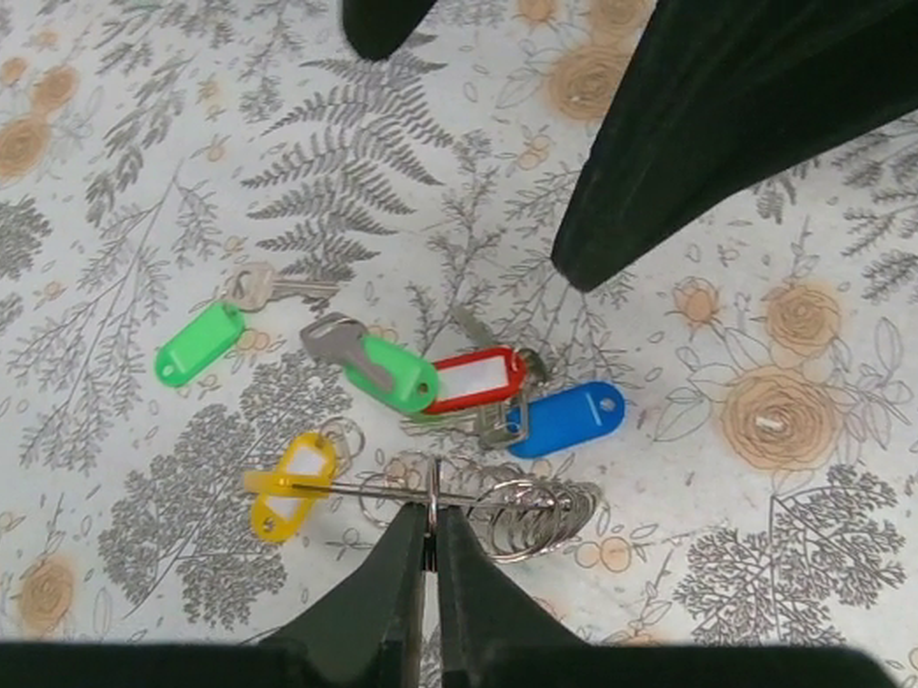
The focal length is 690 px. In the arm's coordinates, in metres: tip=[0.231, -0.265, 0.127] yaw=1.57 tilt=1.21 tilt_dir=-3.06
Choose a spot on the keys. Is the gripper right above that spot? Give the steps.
Keys: pixel (466, 391)
Where the gripper would land: (498, 577)
Offset right in the picture ≈ -0.010 m
Offset up in the picture ≈ 0.073 m
Picture right, in the arm's axes = (cos(yaw), sin(yaw)) = (cos(1.57), sin(1.57)) = (0.001, 1.000)
Picture up, in the arm's axes = (-sin(yaw), cos(yaw)) = (-1.000, 0.001)
Move = offset right × picture right + offset up × picture up = -0.010 × (0.001, 1.000) + 0.073 × (-1.000, 0.001) = (-0.073, -0.010) m
Target = tip + move = (0.231, -0.265) + (-0.073, -0.010) = (0.158, -0.275) m
Length of the move = √((-0.073)² + (-0.010)²) = 0.074 m
Lined up (within 0.02 m)? 0.074 ≥ 0.02, so no
